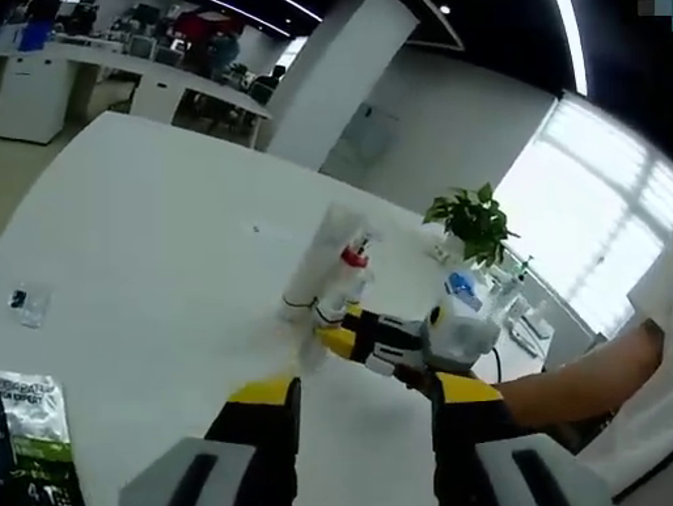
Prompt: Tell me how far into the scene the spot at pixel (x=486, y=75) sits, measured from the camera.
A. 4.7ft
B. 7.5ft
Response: B

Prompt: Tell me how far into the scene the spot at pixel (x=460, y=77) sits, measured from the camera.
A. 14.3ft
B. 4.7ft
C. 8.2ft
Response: C

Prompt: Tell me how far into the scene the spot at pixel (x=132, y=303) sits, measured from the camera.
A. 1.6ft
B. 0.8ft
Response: B

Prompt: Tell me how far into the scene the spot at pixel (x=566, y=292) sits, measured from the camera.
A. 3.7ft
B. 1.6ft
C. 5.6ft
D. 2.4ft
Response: C

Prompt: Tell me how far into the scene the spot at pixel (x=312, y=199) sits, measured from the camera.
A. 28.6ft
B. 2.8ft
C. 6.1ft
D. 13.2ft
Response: B

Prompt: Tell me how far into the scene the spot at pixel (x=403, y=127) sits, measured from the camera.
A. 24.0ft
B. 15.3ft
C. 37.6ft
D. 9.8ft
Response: D

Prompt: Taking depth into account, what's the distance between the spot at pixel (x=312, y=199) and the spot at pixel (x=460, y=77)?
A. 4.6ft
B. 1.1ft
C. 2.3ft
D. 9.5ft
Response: D

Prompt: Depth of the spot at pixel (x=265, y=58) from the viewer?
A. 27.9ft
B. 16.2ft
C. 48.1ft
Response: B

